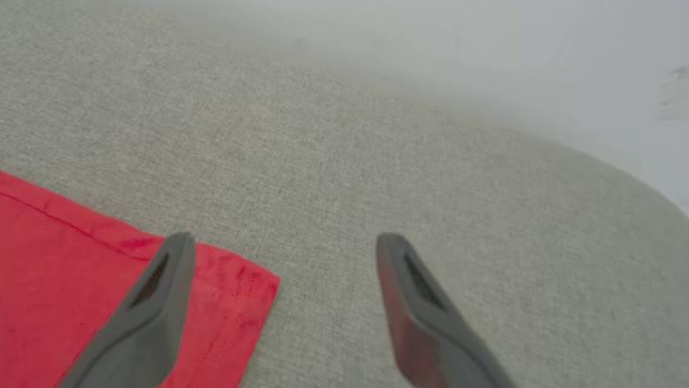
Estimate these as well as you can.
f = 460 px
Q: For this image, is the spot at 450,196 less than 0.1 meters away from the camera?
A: nope
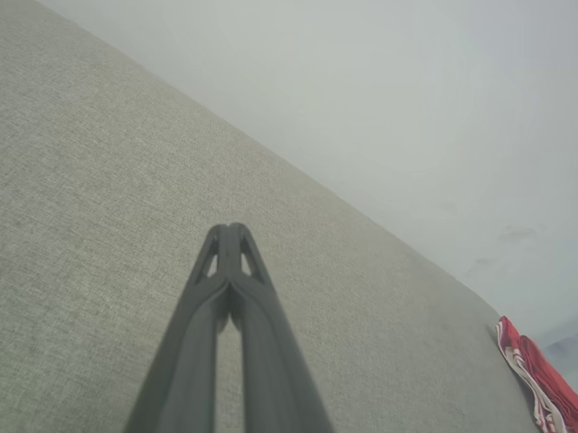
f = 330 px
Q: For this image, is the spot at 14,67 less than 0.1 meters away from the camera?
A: nope
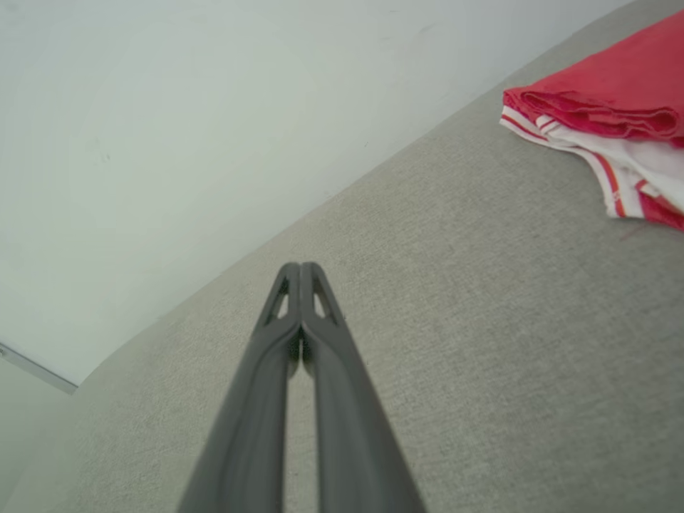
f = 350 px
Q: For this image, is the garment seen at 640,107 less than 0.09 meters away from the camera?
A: nope
